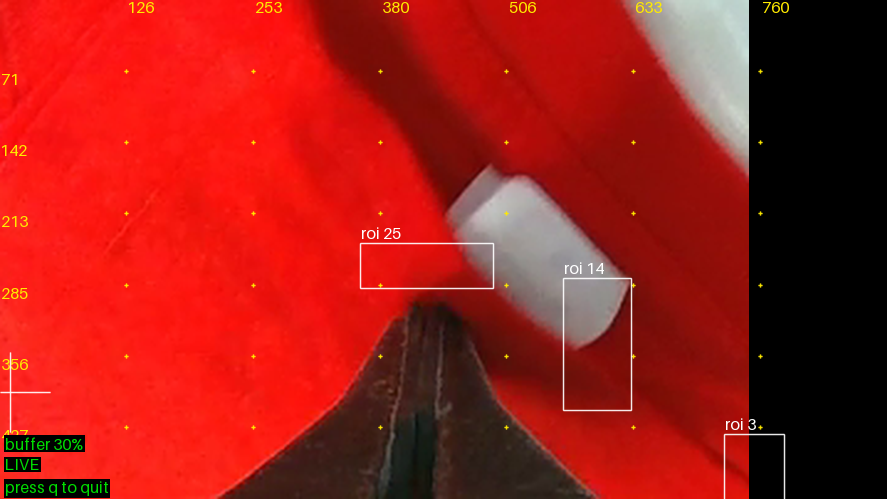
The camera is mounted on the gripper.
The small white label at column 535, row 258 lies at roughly 131 mm from the camera.
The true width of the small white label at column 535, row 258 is 14 mm.
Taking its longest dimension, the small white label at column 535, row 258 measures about 27 mm.
